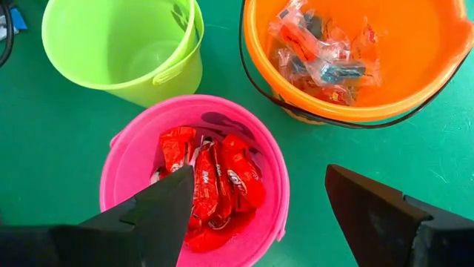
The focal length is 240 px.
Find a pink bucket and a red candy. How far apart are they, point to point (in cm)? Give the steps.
Pink bucket: pixel (208, 112), depth ≈ 22.1 cm
Red candy: pixel (176, 139), depth ≈ 24.1 cm
Offset across the image ≈ 4.3 cm
Depth offset = 24.1 − 22.1 = 2.0 cm
Distance = √(offset across the image² + depth offset²) = √(4.3² + 2.0²) = 4.7 cm
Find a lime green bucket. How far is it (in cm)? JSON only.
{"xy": [122, 44], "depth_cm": 31.4}
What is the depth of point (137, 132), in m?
0.206
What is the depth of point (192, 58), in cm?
24.2
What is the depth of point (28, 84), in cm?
34.9
